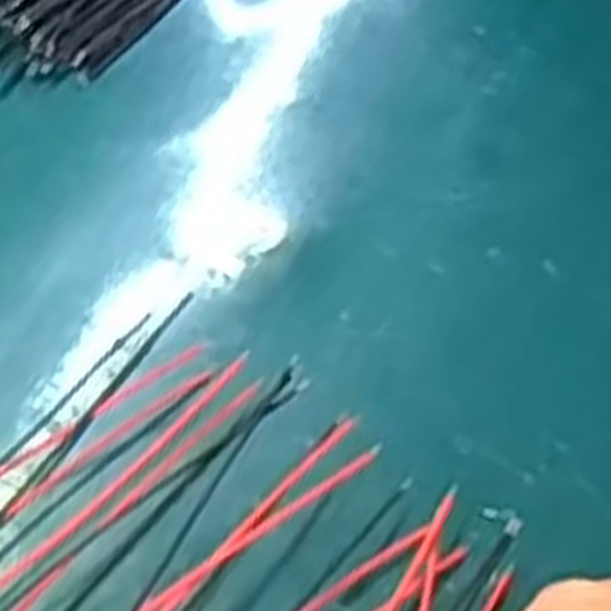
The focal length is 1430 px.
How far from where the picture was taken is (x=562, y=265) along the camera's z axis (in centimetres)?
34.9

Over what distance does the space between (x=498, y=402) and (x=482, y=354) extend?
1.2 cm

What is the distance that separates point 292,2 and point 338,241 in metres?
0.077

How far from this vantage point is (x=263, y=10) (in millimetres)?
378

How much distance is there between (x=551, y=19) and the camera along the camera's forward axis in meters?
0.392

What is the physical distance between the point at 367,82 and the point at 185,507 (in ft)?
0.416

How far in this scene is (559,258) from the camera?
1.147ft

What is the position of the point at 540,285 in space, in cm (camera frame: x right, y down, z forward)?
(5.5, -0.5, 34.5)

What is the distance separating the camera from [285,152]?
1.167 ft

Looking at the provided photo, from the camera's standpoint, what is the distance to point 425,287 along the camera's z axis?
0.341 meters

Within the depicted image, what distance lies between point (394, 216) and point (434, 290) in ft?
0.072

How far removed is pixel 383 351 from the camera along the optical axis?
0.331 metres

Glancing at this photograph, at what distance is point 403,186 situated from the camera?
13.99 inches

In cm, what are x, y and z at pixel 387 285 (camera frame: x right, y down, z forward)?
(1.9, -0.5, 34.0)

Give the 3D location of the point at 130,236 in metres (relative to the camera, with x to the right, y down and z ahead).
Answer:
(-0.042, -0.016, 0.340)

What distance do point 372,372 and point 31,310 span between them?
7.9 cm

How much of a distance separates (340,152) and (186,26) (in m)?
0.056

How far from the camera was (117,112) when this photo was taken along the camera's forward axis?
358 mm
